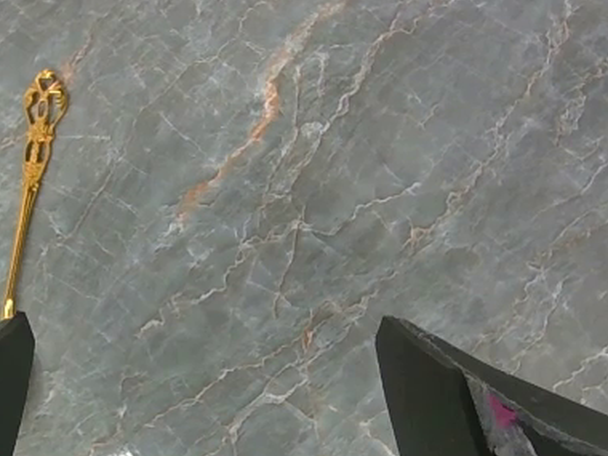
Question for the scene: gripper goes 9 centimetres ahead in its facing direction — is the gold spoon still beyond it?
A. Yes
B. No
A.
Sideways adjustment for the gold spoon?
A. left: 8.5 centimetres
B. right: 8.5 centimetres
A.
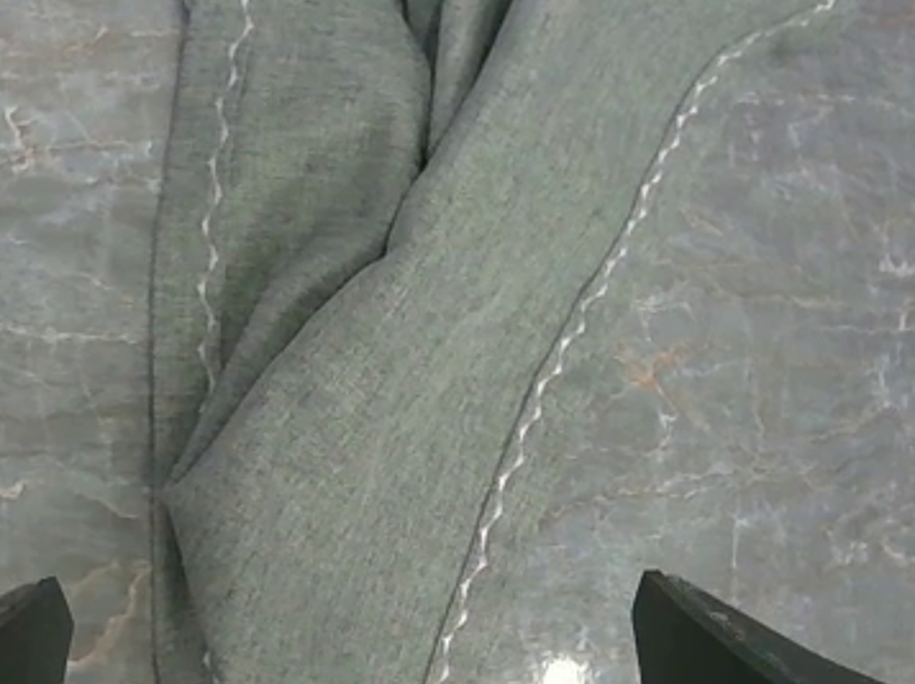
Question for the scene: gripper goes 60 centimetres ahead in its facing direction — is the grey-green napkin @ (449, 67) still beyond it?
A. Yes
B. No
B.
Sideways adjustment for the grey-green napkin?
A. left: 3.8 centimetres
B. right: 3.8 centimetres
B.
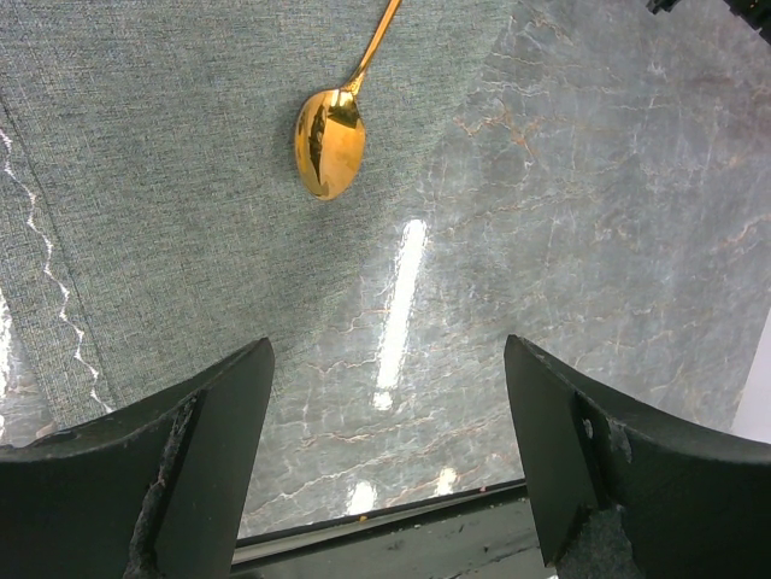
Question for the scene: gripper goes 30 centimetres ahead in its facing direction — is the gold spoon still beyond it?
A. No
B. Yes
A.
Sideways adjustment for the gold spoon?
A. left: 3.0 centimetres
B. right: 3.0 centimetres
A.
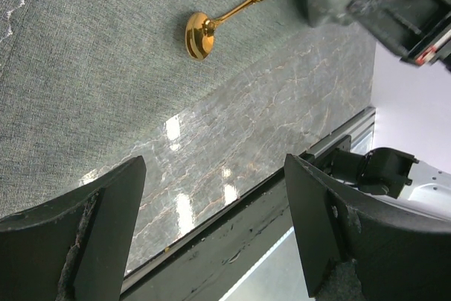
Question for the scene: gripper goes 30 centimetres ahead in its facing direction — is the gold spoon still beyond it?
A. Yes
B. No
B.
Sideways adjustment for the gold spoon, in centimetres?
left: 1.2 centimetres
